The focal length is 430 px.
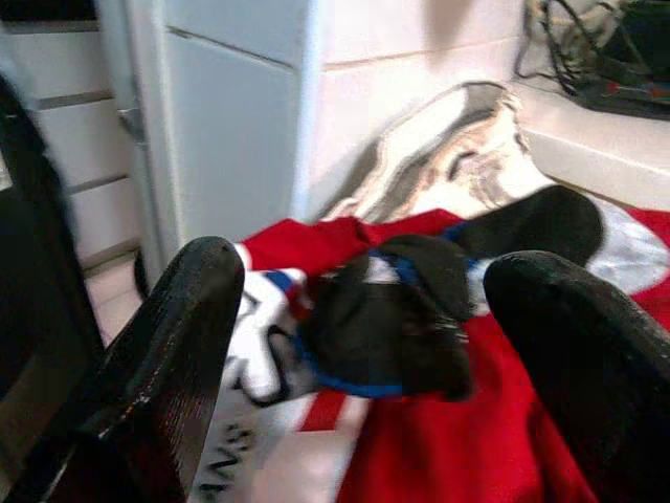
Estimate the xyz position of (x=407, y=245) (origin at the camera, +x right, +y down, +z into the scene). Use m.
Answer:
(0.032, 0.001, 0.179)

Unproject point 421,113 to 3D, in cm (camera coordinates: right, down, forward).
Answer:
(7.2, -10.5, 34.5)

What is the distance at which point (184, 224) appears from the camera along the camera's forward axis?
0.398 metres

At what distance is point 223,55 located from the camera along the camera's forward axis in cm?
27.7

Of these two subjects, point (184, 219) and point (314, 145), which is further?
point (184, 219)

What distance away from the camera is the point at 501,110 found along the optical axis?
311 millimetres

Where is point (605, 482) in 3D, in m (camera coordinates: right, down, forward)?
(0.044, 0.039, 0.068)

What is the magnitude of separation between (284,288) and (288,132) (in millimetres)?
127

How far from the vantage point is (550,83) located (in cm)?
58.3

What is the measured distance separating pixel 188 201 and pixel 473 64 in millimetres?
313

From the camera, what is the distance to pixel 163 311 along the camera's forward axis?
0.069 meters

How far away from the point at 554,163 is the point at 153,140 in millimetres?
367

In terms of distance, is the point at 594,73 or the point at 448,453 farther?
the point at 594,73

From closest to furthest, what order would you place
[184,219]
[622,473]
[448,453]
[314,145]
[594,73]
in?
[622,473] < [448,453] < [314,145] < [184,219] < [594,73]

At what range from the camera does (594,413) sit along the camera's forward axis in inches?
2.72

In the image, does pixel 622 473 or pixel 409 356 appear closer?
pixel 622 473

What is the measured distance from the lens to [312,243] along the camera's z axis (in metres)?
0.214

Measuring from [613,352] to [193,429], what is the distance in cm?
6.8

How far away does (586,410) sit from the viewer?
0.232ft

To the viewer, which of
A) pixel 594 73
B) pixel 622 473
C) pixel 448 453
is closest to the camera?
pixel 622 473

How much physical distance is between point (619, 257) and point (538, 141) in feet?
0.826

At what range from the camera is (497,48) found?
0.467m

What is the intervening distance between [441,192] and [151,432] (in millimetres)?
259
